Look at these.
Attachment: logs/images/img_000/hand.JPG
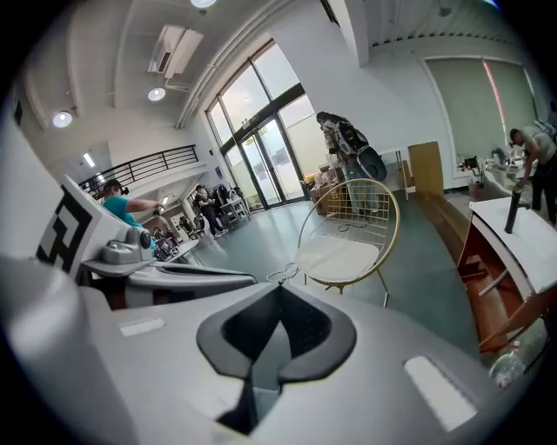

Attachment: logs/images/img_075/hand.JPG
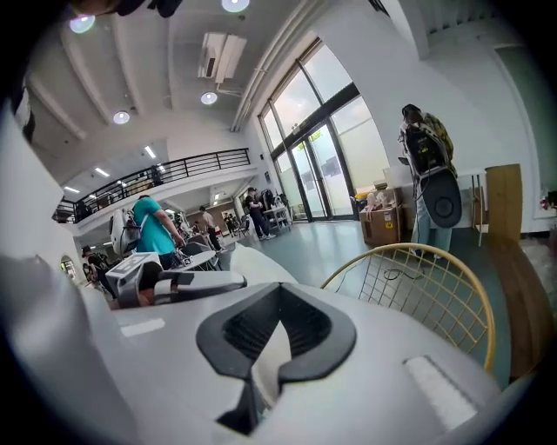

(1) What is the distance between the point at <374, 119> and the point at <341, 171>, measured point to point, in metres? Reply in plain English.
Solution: Around 1.27 m, point to point.
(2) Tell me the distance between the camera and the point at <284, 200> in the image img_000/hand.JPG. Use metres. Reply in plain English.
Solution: It's roughly 3.82 m from the lens.
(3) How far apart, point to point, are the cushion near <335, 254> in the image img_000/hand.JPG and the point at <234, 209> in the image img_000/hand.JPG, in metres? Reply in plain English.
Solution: Best guess: 3.62 m.
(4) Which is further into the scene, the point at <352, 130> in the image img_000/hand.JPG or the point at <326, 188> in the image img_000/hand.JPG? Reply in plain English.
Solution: I think the point at <326, 188> in the image img_000/hand.JPG.
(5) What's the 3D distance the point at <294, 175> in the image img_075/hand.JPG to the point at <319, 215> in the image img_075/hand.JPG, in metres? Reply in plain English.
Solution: roughly 1.42 m
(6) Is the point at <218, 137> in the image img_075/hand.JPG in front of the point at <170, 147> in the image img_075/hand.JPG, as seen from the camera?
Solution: No.
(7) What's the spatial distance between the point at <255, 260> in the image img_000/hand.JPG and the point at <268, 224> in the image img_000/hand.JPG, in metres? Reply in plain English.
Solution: They're about 1.31 m apart.
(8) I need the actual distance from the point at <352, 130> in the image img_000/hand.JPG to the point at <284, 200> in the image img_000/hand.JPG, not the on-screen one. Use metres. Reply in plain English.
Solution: They're about 2.67 m apart.
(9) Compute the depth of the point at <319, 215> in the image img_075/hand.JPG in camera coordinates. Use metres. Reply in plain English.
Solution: I'd say 3.64 m.
